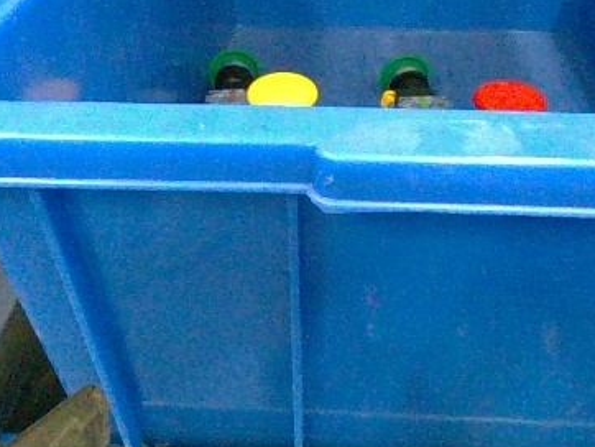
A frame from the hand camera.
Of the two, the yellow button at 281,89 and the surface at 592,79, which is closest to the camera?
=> The yellow button at 281,89
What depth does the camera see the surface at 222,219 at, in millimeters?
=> Roughly 170 mm
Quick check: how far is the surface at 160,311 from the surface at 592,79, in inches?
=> Roughly 17.4 in
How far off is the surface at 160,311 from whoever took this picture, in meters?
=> Roughly 0.200 m
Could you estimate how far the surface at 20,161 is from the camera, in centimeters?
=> Roughly 15.4 cm
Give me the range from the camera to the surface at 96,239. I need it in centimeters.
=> Roughly 18.0 cm
